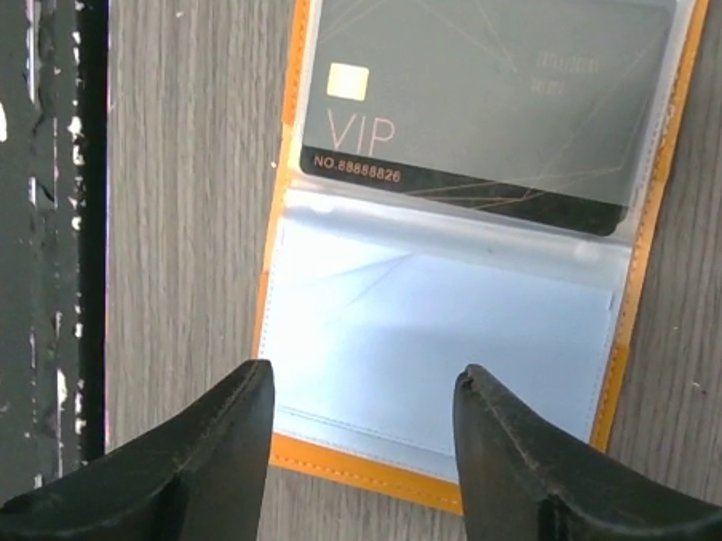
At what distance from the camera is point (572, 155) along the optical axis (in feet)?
0.549

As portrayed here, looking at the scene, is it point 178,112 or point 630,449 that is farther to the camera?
point 178,112

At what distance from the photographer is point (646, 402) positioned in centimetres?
17.9

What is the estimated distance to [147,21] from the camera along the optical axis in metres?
0.211

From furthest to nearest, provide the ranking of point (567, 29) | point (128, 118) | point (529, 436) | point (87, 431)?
point (87, 431), point (128, 118), point (567, 29), point (529, 436)

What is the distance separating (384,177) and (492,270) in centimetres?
3.7

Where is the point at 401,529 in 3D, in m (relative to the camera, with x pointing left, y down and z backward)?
(-0.012, 0.078, -0.205)

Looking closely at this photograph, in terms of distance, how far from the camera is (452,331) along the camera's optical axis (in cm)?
18.2

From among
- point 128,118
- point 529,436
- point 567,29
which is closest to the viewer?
point 529,436

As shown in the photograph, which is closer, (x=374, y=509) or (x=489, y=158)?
(x=489, y=158)

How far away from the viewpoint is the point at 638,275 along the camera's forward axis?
172mm

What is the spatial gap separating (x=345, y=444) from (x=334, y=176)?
7.5 centimetres

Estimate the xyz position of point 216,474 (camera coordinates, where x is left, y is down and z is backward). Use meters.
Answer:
(0.020, 0.028, -0.095)

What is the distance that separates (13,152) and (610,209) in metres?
0.188

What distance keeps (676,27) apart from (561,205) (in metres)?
0.047

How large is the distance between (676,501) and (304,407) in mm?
135

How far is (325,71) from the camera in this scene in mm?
184

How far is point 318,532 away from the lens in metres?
0.214

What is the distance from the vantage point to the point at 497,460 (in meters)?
0.094

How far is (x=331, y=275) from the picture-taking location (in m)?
0.192

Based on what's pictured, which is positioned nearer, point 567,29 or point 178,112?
point 567,29

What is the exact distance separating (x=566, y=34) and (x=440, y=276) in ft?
0.218

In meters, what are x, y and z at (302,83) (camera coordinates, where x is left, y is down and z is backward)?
(0.015, -0.050, -0.187)
